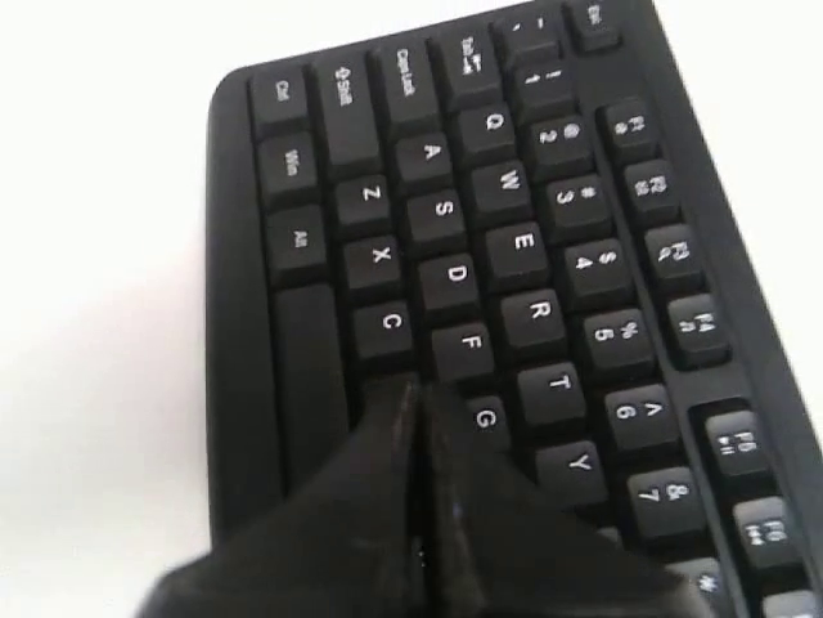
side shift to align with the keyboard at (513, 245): right: 26 mm
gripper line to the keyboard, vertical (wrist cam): up: 25 mm
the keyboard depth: 166 mm
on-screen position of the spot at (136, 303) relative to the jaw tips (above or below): above
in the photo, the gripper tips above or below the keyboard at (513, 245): below
